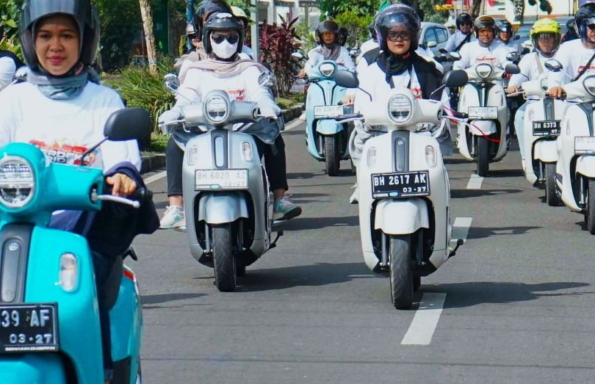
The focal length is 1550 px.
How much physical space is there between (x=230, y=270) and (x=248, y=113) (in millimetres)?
1061

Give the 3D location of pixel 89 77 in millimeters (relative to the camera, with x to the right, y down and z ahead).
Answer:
(-696, -384, 5152)

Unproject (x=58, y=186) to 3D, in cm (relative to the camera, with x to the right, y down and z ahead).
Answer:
(-69, -2, 447)

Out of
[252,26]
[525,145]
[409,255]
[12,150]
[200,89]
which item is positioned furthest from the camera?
[252,26]

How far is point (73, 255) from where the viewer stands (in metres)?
4.45

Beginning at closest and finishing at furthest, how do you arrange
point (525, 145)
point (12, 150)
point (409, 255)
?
point (12, 150) → point (409, 255) → point (525, 145)

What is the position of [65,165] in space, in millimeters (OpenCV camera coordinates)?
(-685, -78, 4535)

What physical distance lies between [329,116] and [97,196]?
1177 centimetres

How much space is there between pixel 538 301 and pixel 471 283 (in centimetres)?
85

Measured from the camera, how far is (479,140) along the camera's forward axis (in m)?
18.2

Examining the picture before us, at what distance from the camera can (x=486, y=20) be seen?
19.6m

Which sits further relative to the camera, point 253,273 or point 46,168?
point 253,273

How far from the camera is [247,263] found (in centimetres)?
1041

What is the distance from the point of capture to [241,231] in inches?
398

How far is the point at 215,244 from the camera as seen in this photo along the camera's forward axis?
983cm

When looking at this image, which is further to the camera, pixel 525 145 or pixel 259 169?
pixel 525 145

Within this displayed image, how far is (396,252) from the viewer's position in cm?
899

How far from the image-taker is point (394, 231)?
8.96 m

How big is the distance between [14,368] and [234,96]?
6331mm

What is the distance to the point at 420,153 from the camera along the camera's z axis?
9.22m

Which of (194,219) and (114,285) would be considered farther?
(194,219)

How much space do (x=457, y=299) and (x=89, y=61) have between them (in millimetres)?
4846

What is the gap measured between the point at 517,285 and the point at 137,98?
13419 millimetres
